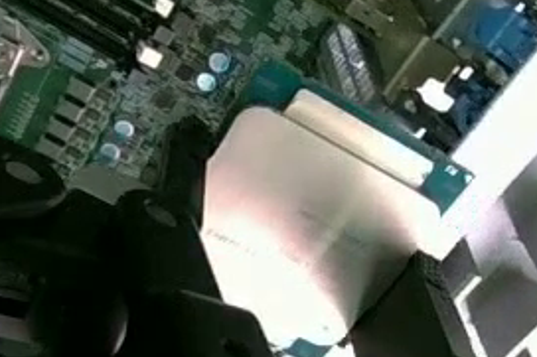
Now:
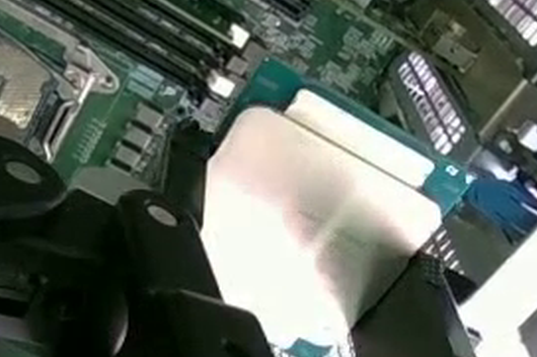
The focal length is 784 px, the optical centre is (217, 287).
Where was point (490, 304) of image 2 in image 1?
hidden
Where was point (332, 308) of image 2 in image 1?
moved
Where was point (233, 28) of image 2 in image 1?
out of view
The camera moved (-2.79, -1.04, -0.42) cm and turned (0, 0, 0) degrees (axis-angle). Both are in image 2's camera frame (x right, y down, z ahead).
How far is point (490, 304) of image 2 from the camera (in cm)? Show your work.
Match in image 1: hidden, so can't triangulate
Depth by eye ≈ 20.1 cm
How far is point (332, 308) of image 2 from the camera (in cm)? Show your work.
Match in image 1: it moved, so can't triangulate
Depth by eye ≈ 15.5 cm
